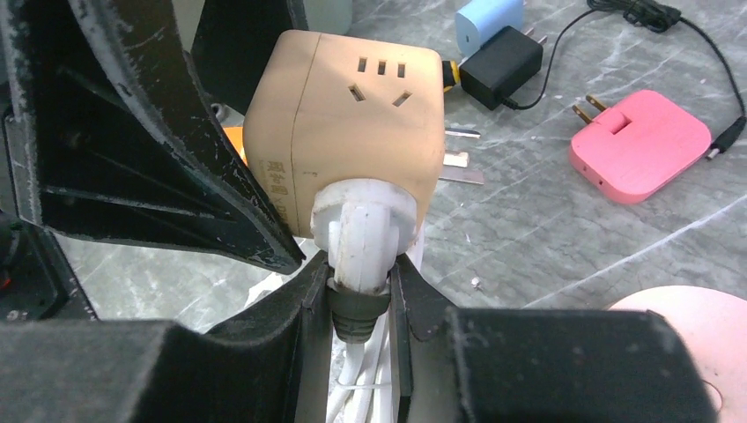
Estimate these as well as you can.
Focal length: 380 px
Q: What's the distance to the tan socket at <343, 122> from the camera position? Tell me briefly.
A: 4.2 inches, roughly.
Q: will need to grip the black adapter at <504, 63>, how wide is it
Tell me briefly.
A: Probably around 1.5 inches.
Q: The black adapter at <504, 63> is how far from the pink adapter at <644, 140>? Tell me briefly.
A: About 4.0 inches.
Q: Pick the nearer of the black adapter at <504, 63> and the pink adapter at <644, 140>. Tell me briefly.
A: Pretty sure it's the pink adapter.
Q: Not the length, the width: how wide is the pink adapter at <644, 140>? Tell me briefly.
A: I'd put it at 2.9 inches.
